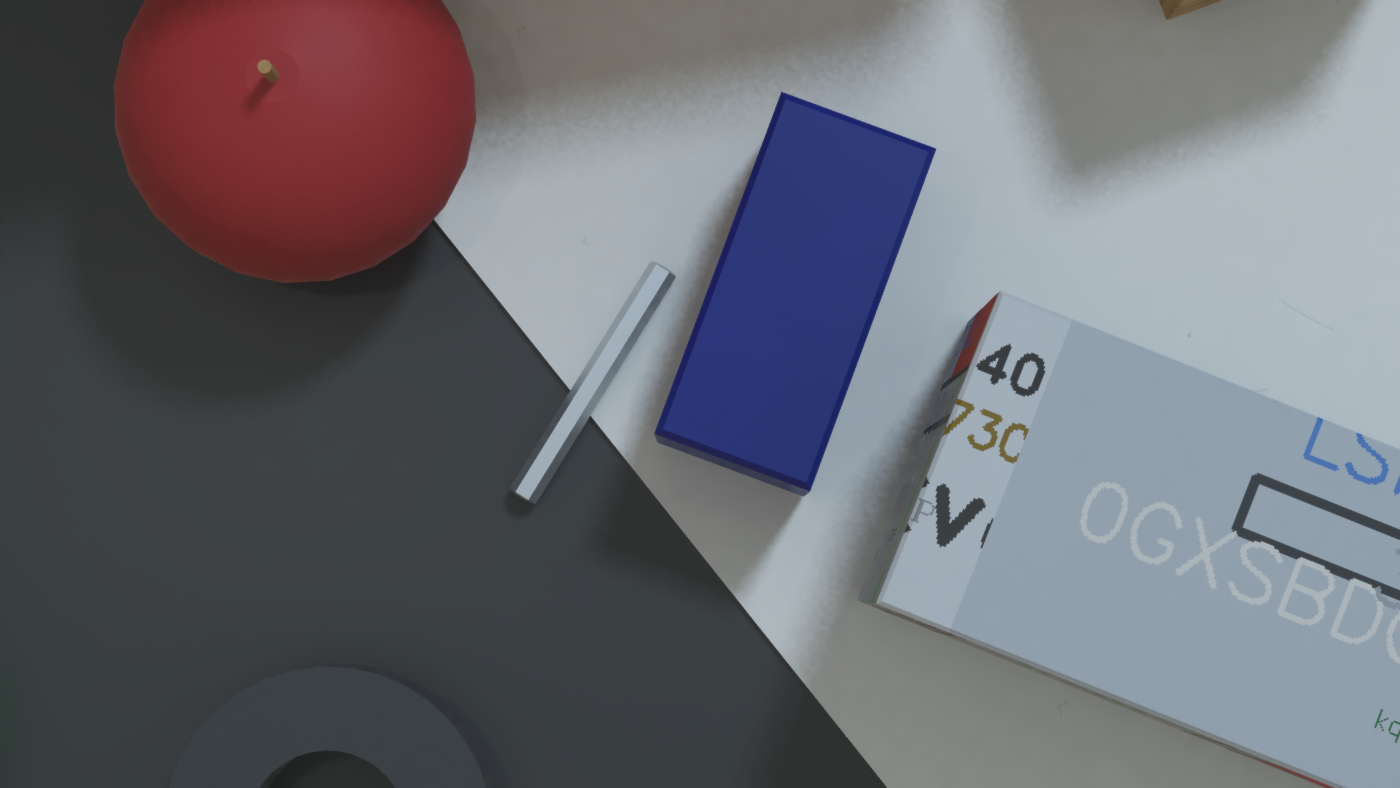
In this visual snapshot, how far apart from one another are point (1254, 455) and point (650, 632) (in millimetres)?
136

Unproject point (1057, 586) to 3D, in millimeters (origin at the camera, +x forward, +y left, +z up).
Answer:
(545, -65, -35)

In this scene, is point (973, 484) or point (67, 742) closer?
point (973, 484)

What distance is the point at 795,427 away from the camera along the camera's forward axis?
0.576 meters

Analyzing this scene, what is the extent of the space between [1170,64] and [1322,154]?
0.119 ft

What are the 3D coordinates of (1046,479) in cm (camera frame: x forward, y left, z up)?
(54.6, -6.3, -1.5)

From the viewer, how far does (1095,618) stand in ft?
1.786

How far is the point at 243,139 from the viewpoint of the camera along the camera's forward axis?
0.557 m

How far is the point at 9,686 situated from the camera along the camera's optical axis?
2.019 ft

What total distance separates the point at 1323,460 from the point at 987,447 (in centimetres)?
6.1

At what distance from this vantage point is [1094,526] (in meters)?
0.545

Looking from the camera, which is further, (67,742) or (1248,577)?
(67,742)

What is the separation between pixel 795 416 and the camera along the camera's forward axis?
0.576 m

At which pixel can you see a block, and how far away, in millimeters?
(794, 294), 577 millimeters

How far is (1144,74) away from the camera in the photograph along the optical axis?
62.1cm

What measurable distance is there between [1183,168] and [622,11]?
0.120 meters

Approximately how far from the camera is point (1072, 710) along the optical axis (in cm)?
61.3

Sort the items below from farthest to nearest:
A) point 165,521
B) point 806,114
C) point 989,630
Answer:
point 165,521 → point 806,114 → point 989,630
